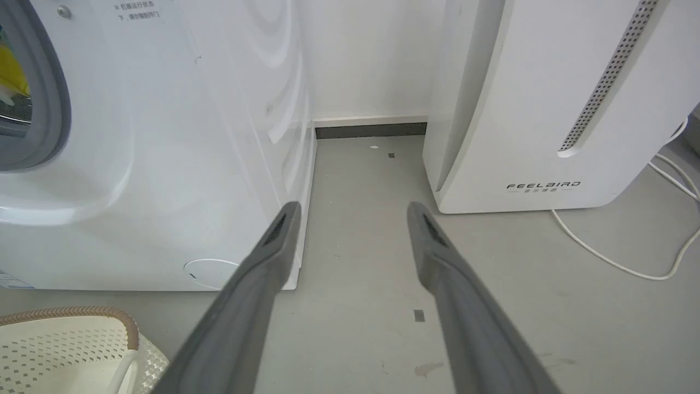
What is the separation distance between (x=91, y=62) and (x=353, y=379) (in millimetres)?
493

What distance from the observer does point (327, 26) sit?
641mm

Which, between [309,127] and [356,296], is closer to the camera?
[356,296]

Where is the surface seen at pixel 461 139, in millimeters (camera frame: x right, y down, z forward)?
(207, -102, 494)

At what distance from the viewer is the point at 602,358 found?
401mm

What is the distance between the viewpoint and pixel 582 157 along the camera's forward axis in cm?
47.2

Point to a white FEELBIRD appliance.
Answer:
(547, 109)

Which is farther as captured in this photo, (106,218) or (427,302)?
(427,302)

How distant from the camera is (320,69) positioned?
717 millimetres

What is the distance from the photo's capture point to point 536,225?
58.7 centimetres

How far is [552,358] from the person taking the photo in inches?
16.10

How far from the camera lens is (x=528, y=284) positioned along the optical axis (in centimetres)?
49.7

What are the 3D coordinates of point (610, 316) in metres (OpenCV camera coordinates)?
(0.452, 0.211, 0.444)

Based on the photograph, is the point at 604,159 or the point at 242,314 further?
the point at 604,159

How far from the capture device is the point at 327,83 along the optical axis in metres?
0.745

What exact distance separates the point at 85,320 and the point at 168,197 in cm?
22.8

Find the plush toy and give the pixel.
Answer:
(12, 76)

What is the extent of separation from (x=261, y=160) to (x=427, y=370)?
1.302 ft

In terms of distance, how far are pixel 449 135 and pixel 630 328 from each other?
17.64 inches

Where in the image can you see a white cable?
(625, 268)
